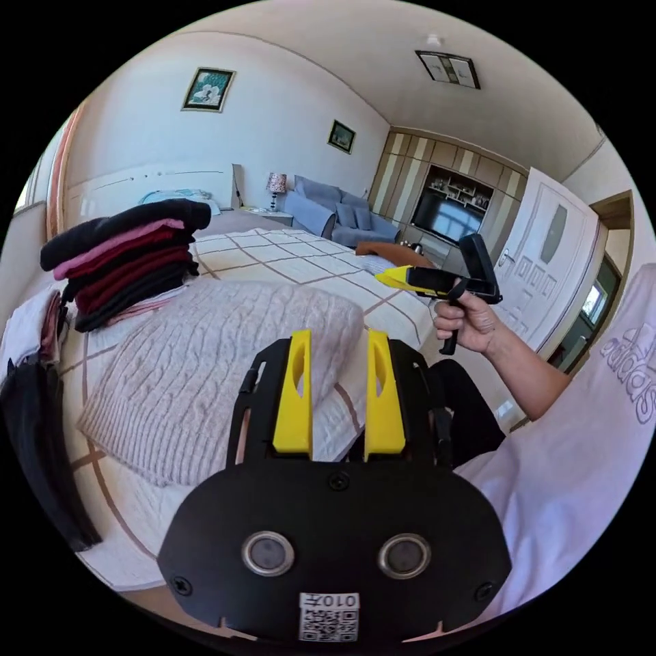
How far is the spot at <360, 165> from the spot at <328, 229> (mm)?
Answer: 2436 millimetres
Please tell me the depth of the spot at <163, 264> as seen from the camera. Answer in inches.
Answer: 13.4 inches
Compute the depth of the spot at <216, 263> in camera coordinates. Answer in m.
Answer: 0.617 metres
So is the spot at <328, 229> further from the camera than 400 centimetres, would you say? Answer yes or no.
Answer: no
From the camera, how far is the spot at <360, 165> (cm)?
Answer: 302.6 centimetres
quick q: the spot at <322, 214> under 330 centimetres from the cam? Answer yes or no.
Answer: yes
